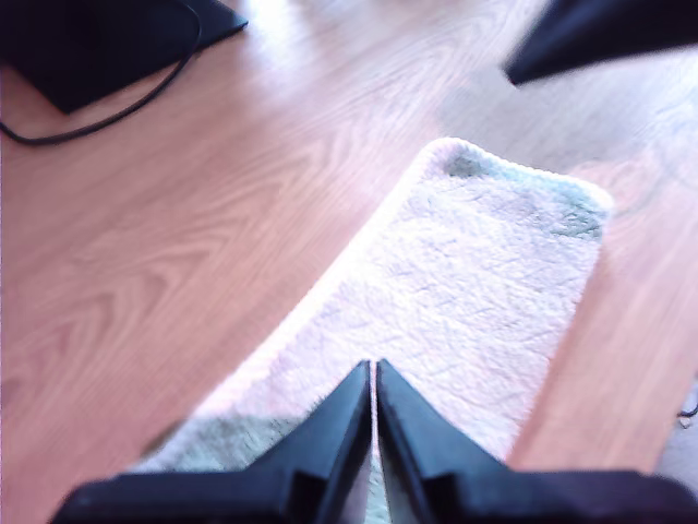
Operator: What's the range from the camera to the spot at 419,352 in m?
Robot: 0.278 m
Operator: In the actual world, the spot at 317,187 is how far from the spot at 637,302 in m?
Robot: 0.219 m
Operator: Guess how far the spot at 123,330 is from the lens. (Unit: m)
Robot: 0.276 m
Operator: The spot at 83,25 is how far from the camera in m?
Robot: 0.424 m
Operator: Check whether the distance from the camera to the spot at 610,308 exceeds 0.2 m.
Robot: Yes
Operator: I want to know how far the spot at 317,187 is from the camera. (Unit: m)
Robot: 0.346 m
